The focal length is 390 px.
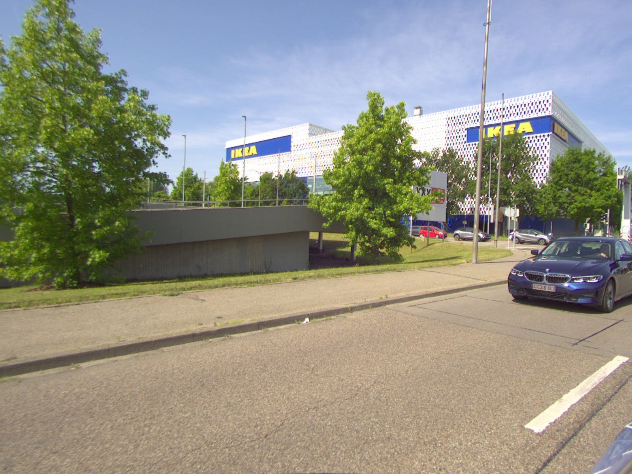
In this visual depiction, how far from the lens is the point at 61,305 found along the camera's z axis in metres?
6.39

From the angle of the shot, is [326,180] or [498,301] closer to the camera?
[498,301]

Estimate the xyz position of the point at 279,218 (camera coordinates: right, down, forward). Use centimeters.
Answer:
(-173, -85, 1883)

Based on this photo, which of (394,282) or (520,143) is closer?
(394,282)

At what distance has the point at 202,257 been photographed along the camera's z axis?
17041mm

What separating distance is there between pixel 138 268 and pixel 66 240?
4822 millimetres

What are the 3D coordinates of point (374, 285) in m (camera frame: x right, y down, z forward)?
(1.40, 1.13, 9.40)

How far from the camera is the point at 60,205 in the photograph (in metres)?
10.3

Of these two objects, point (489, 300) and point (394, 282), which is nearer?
point (489, 300)

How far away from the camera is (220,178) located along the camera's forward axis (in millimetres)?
62921

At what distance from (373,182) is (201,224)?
8053 millimetres

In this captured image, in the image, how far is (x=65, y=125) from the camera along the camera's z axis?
1018 cm

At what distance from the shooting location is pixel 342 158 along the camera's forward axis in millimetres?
19944

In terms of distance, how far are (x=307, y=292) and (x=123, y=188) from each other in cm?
679

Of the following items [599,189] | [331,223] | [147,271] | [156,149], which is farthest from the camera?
[599,189]

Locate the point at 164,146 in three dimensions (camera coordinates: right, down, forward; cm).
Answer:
(-416, -240, 1089)

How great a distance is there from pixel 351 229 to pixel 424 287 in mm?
9562

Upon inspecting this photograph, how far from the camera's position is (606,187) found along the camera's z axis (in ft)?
197

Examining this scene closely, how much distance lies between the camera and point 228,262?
17965mm

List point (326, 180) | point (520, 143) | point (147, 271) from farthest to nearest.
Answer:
point (520, 143) > point (326, 180) > point (147, 271)

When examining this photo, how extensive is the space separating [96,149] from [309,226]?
38.2ft

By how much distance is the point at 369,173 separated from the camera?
18.7 m

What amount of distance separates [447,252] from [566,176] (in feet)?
158
